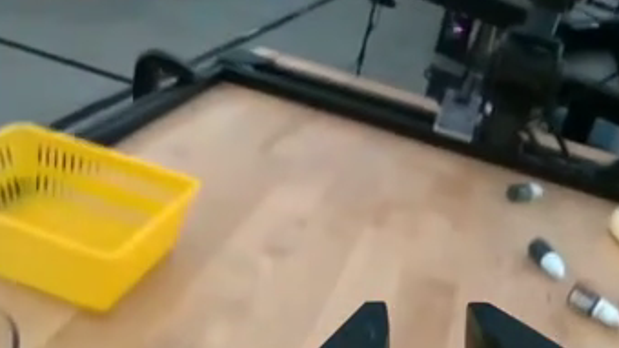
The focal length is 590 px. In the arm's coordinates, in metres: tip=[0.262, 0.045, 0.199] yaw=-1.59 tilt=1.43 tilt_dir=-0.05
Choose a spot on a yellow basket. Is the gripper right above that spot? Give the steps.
Yellow basket: pixel (40, 206)
Spot straight below the gripper: below the image
Gap right in the image ≈ -0.226 m
Gap up in the image ≈ 0.310 m
Image right, in the arm's axes = (cos(yaw), sin(yaw)) = (cos(-1.59), sin(-1.59)) = (-0.019, -1.000)
Image up, in the arm's axes = (-sin(yaw), cos(yaw)) = (1.000, -0.019)
Move = gap right * image right + gap up * image up = -0.226 * (-0.019, -1.000) + 0.310 * (1.000, -0.019) = (0.314, 0.220) m
New position = tip + move = (0.262, 0.045) + (0.314, 0.220) = (0.576, 0.265) m
Distance to move = sqrt(0.314^2 + 0.220^2) = 0.383 m
Lined up (within 0.02 m)? 0.383 >= 0.02, so no
